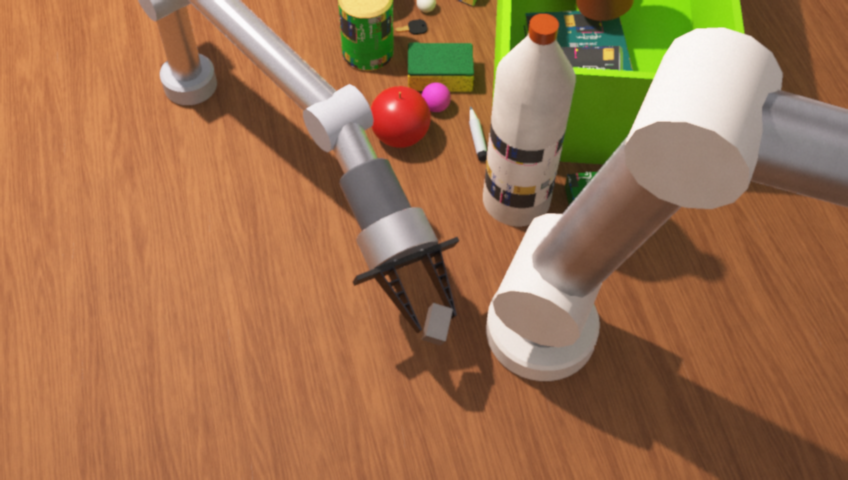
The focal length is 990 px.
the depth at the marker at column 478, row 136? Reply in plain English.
I'd estimate 1.34 metres.

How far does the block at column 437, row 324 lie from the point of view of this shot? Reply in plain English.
The camera is 1.09 metres from the block at column 437, row 324.

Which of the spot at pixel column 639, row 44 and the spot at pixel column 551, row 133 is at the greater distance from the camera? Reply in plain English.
Probably the spot at pixel column 639, row 44.

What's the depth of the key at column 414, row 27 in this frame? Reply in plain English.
I'd say 1.46 metres.

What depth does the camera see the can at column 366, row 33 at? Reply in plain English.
That's 1.35 metres.

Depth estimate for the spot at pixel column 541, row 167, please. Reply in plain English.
1.18 metres from the camera.

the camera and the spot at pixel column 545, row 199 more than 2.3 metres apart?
No

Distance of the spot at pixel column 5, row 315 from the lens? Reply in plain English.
The depth is 1.19 metres.

